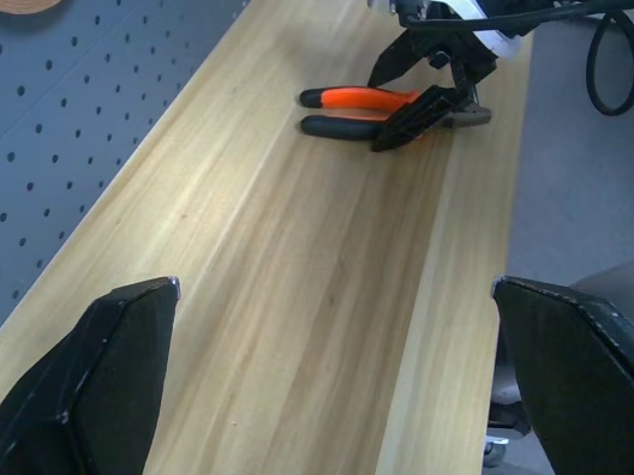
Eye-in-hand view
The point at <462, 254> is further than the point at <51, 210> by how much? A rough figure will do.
2 inches
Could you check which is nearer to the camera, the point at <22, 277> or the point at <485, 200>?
The point at <22, 277>
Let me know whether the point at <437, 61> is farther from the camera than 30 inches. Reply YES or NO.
NO
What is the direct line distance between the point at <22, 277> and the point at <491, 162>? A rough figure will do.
14 inches
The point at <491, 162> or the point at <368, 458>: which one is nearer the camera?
The point at <368, 458>
